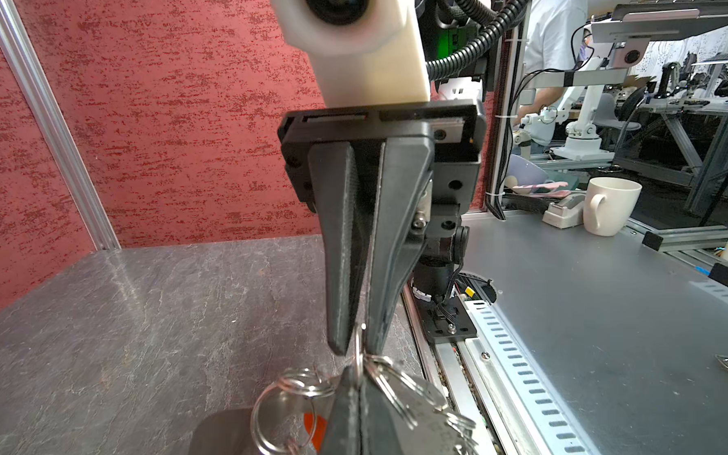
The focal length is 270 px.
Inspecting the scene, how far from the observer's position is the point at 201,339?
40.2 centimetres

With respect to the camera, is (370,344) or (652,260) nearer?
(370,344)

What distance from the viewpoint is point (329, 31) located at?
0.079m

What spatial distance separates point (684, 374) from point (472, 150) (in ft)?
1.367

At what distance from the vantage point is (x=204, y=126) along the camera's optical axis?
628mm

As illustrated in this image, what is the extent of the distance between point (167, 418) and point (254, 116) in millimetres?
544

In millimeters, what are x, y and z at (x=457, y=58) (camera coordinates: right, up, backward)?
(55, 94, -163)

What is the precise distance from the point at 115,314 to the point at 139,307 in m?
0.034

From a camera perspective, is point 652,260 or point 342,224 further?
point 652,260

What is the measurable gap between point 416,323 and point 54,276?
777mm

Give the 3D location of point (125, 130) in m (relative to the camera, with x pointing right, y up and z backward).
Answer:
(-0.550, 0.208, -0.619)

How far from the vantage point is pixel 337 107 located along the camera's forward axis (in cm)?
13.8

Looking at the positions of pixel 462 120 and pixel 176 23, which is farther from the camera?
pixel 176 23

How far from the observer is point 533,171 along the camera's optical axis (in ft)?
2.479

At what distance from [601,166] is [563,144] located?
169mm

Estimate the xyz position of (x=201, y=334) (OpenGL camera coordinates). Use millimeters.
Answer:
(-245, -150, -413)

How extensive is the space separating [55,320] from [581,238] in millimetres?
996

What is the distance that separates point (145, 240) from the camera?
2.393 feet

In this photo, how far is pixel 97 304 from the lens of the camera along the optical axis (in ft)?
1.577

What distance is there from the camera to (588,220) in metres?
0.603

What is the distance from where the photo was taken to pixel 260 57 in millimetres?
582

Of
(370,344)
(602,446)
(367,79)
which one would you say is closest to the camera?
(370,344)

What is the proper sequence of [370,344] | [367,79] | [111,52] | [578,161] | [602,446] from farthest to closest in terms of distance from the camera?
[578,161], [111,52], [602,446], [367,79], [370,344]
